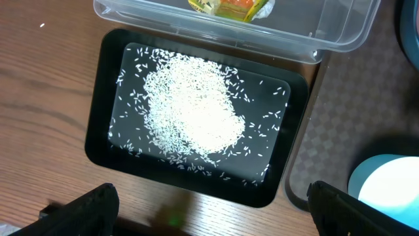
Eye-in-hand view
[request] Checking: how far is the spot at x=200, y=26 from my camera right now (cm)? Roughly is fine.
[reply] 27
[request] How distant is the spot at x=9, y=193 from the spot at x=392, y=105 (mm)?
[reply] 617
